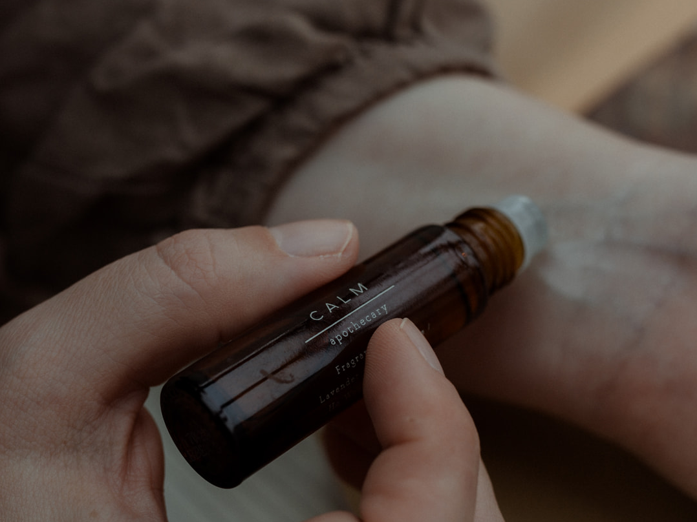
the amber glass bottle located at (337, 338) width estimate (millimeters): 18
longest extent of the amber glass bottle located at (337, 338) (millimeters): 69
distance from camera to the amber glass bottle located at (337, 338) (millimeters): 155
